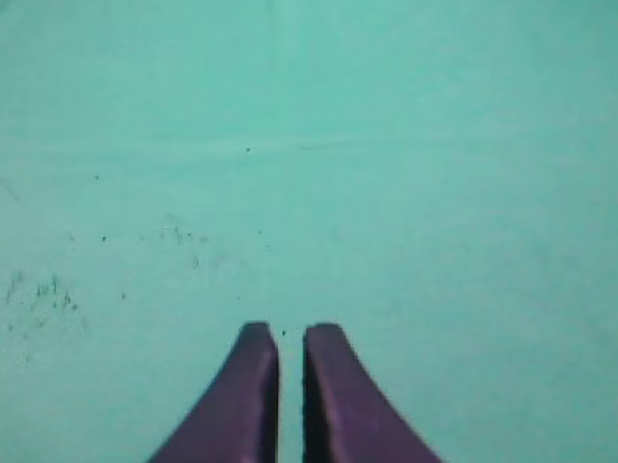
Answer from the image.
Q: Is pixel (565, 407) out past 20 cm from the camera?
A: Yes
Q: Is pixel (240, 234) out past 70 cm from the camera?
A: No
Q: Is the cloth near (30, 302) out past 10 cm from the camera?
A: Yes
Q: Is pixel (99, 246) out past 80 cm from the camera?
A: No
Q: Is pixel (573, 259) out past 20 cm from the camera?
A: Yes
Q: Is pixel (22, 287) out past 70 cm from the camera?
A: No
